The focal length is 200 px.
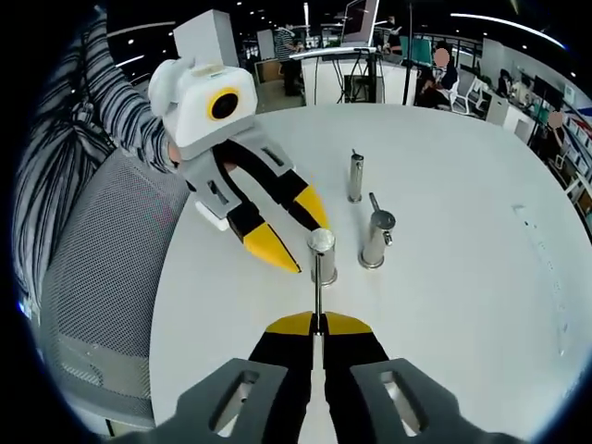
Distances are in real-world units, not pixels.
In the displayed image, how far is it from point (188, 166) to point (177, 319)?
0.537ft

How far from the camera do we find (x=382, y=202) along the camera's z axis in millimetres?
235

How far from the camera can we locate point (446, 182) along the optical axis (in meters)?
0.249

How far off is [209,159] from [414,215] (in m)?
0.231

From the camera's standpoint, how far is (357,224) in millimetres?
218

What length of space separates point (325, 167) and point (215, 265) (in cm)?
20.6

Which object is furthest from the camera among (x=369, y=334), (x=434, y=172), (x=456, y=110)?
(x=456, y=110)

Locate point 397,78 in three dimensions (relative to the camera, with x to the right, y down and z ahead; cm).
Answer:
(85.4, -141.8, 132.6)

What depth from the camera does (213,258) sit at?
20.8 centimetres

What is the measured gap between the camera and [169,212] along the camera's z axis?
0.863ft

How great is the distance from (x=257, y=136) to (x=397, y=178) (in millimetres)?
203

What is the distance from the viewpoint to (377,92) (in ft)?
4.933

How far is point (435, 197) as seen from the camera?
0.231 m

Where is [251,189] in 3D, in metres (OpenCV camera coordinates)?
(-0.085, -0.053, 0.275)

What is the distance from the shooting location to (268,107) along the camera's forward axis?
2605mm

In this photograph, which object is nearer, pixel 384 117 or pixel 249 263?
pixel 249 263

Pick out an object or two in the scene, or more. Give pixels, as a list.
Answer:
- thin steel cotter pin (318,294)

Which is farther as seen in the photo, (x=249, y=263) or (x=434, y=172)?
(x=434, y=172)
